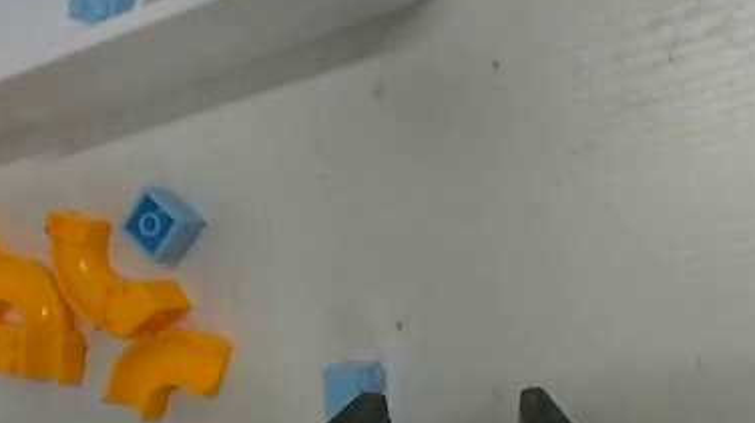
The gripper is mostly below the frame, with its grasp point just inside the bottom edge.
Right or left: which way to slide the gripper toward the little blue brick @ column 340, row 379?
Left
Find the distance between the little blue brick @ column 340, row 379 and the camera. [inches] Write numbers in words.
Eight inches
